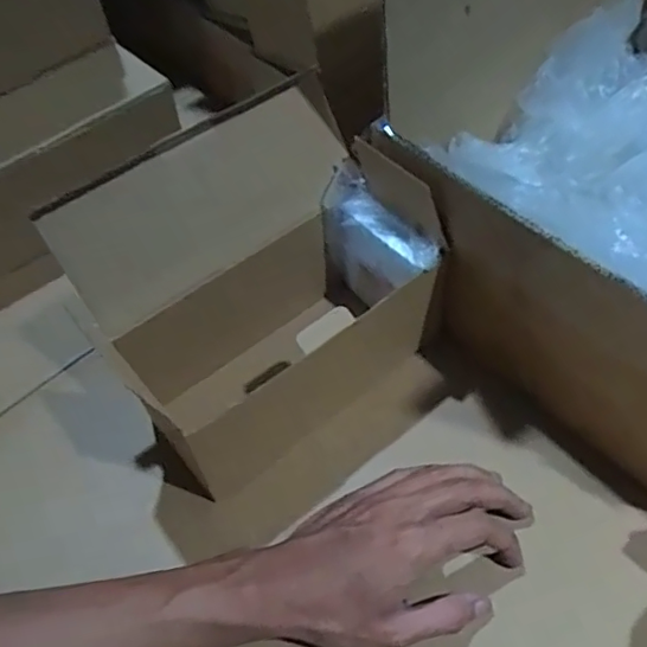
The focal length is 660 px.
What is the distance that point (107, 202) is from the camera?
40.0 cm

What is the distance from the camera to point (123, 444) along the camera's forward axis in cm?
47.9

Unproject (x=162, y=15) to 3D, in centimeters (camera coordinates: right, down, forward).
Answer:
(-16.0, -30.7, 66.3)

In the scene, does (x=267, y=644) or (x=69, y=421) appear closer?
(x=267, y=644)

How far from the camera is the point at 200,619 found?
14.29 inches

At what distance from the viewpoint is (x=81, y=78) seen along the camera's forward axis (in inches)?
23.03

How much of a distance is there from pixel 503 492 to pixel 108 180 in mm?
313

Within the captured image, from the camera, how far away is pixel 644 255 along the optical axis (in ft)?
1.201

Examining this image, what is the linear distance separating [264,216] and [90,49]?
0.273 metres

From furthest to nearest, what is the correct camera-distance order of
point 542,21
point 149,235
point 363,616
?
point 542,21 → point 149,235 → point 363,616

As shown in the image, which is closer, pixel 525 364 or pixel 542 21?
pixel 525 364

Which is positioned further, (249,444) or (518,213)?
(249,444)

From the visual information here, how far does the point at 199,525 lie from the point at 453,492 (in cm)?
17.2

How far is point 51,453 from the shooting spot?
488mm

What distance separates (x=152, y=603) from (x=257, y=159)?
0.918 ft

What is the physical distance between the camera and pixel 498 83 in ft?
1.820

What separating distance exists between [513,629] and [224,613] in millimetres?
170

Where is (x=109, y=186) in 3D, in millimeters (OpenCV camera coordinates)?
(-128, -82, 397)

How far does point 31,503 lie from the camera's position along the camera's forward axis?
46.7 cm

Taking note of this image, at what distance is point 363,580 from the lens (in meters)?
0.365

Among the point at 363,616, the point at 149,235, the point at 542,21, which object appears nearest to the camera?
the point at 363,616

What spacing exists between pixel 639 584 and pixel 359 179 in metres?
0.320

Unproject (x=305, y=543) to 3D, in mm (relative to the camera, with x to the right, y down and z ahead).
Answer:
(-11, 130, 391)
